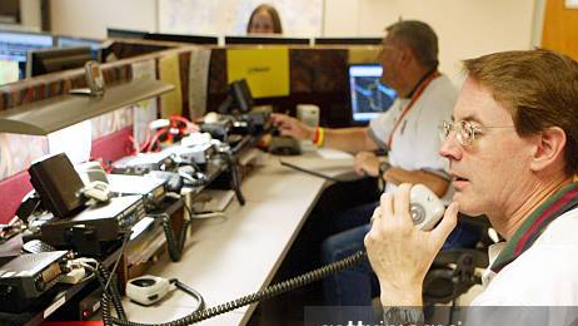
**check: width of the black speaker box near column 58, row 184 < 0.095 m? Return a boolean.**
False

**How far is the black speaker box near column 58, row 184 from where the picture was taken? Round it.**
2.7 m

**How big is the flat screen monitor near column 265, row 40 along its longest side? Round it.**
0.3 m

